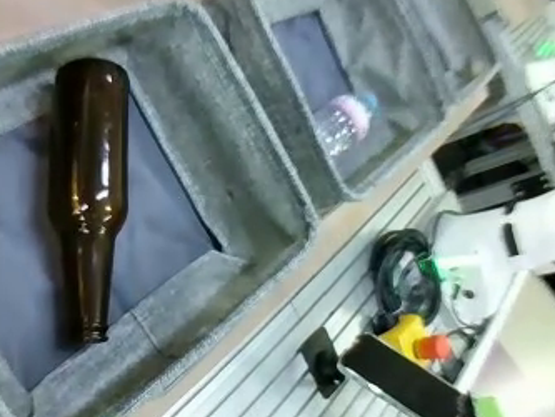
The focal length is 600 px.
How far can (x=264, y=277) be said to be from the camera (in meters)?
0.450

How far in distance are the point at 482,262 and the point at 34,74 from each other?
806 millimetres

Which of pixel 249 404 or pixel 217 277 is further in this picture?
pixel 249 404

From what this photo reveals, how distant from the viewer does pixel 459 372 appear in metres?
0.999

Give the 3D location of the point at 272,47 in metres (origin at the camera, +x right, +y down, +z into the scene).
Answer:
(-0.002, -0.133, 0.488)

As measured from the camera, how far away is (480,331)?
3.516 ft

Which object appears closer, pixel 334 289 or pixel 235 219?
pixel 235 219

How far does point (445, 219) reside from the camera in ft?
3.520

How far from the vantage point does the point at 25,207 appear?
385 mm

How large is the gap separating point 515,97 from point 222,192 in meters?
1.626

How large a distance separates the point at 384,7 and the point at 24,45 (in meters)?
0.489

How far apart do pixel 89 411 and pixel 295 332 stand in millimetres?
431

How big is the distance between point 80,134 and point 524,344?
0.998 m

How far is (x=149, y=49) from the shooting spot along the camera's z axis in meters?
0.472

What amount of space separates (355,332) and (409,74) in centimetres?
37.0

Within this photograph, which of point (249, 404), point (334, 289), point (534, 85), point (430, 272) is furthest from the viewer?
point (534, 85)

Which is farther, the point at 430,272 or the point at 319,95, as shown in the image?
the point at 430,272

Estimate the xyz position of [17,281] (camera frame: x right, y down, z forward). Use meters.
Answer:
(-0.169, 0.046, 0.367)

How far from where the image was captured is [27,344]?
360mm

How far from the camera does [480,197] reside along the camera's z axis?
2337 millimetres

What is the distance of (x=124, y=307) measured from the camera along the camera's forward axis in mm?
422

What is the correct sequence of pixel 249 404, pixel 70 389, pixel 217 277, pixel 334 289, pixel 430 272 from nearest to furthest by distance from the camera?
pixel 70 389
pixel 217 277
pixel 249 404
pixel 334 289
pixel 430 272

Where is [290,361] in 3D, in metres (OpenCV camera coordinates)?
(0.019, 0.191, 0.744)
